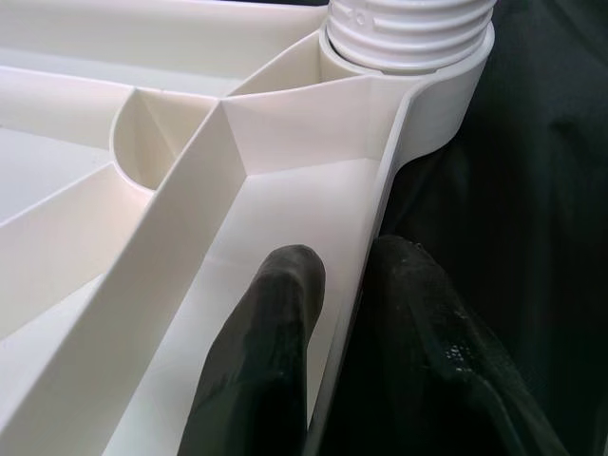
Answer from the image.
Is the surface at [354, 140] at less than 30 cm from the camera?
yes

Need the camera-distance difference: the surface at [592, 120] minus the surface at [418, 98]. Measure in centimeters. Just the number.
2.9

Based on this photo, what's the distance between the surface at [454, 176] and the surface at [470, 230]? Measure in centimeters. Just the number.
2.4

